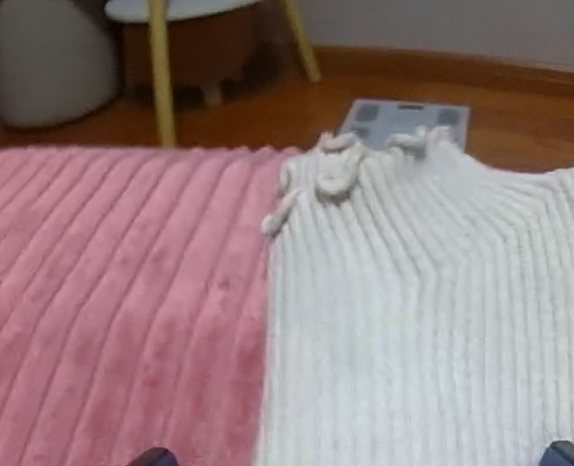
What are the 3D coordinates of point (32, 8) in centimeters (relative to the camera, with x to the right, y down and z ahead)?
(-57.0, -50.4, 133.6)

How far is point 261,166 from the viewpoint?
10.22 inches

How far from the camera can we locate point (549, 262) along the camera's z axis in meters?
0.15

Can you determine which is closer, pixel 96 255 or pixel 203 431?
pixel 203 431

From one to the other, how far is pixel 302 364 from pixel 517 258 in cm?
5.8

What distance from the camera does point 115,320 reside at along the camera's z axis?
0.628ft

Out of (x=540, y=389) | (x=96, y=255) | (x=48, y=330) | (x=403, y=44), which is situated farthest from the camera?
(x=403, y=44)

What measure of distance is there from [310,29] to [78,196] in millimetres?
1412

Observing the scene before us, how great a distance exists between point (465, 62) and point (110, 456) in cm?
147.9

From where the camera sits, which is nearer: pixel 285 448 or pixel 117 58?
pixel 285 448

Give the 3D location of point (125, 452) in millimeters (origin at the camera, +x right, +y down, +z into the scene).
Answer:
(-40, 53, 153)

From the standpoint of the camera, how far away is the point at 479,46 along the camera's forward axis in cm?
146.7

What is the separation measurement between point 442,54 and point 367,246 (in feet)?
4.73

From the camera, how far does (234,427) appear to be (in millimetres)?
155

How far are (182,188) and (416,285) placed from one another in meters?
0.12

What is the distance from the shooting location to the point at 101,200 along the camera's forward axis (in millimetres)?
249

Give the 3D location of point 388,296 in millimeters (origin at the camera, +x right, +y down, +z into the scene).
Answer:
(24, 15, 154)

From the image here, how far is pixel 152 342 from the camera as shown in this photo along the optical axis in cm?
18.2

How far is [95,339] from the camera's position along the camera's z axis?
186mm

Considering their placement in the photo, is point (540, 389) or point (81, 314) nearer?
point (540, 389)

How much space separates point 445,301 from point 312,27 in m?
1.51

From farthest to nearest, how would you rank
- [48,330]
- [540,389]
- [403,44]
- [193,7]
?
[403,44] > [193,7] > [48,330] > [540,389]

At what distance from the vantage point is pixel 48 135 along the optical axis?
5.043 feet
